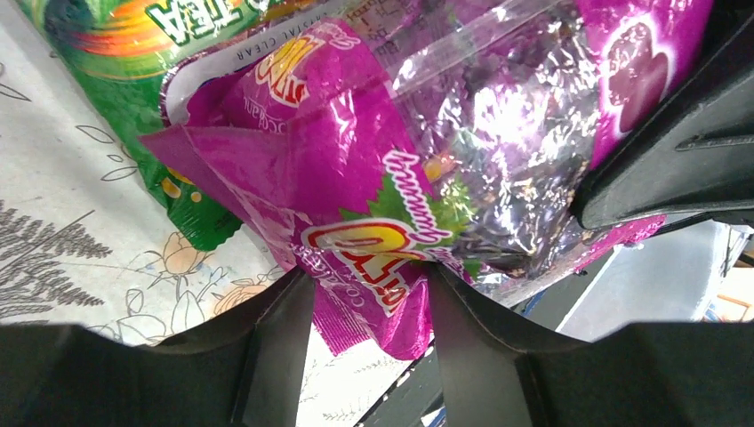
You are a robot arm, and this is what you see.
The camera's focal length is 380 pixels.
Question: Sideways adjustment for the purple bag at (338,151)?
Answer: Left: 7 millimetres.

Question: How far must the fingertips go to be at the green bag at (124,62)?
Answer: Around 103 millimetres.

